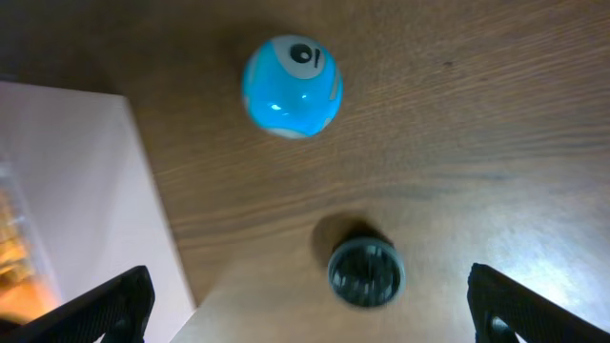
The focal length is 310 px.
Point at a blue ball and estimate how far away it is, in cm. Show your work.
Location: (293, 82)
Opposite edges: (292, 35), (292, 137)
Apparent size = 137 - 35 = 102 px
Physical size ≈ 5.5 cm
Distance = focal length * physical size / apparent size = 310 * 5.5 / 102 = 16.7 cm
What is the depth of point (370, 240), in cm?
20.4
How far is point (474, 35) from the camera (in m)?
0.193
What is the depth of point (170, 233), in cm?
25.3
